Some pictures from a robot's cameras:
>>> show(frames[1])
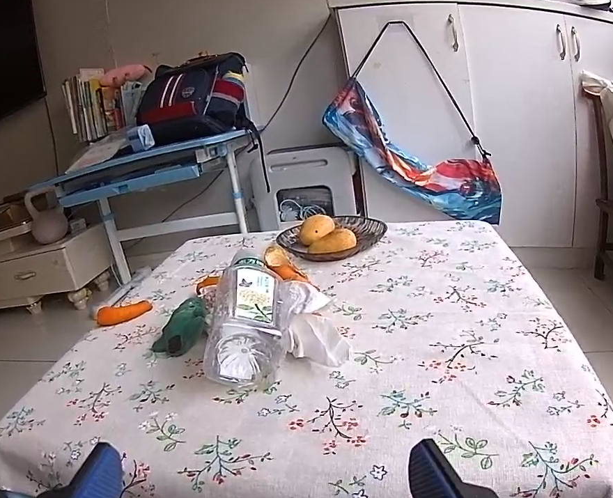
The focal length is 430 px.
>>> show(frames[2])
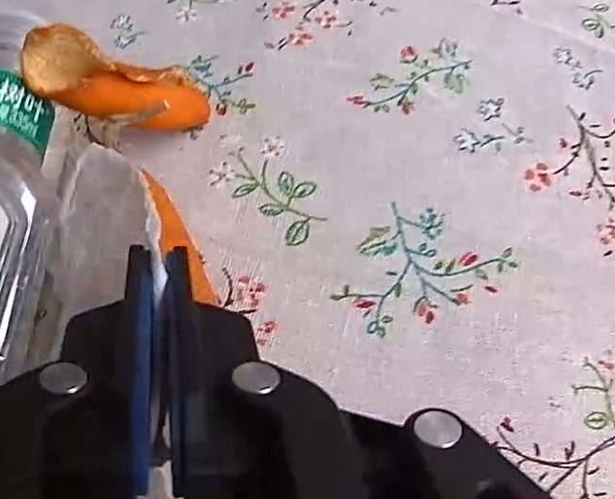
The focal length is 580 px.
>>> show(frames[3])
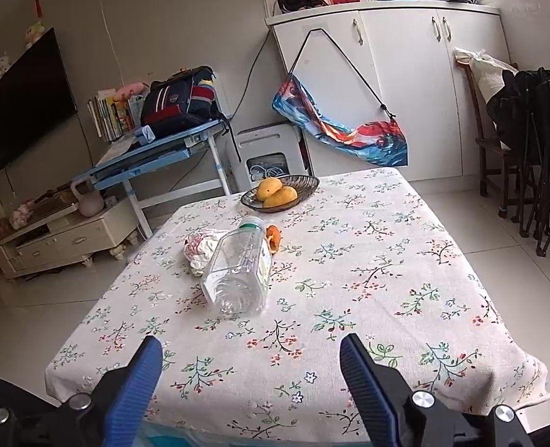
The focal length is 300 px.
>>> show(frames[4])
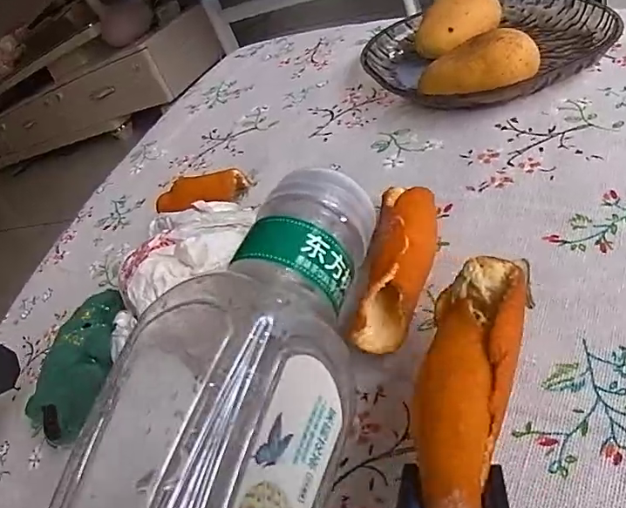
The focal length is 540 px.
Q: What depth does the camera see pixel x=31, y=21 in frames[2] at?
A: approximately 16.2 centimeters
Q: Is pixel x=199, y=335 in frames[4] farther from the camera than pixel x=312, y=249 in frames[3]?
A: no
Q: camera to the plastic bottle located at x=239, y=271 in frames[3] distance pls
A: approximately 28.4 centimeters
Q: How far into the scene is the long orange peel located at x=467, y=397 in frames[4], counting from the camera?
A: approximately 11.0 centimeters
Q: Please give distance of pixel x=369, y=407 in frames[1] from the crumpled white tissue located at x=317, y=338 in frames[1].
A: approximately 6.7 centimeters
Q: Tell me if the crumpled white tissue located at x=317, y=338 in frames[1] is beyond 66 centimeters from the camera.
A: no
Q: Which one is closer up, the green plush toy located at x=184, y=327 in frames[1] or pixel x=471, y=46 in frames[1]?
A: the green plush toy located at x=184, y=327 in frames[1]
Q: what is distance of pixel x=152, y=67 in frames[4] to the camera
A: approximately 145.5 centimeters
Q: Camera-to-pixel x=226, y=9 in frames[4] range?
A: approximately 147.2 centimeters
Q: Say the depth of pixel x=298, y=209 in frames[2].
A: approximately 19.0 centimeters
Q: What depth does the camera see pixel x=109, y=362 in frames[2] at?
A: approximately 8.5 centimeters
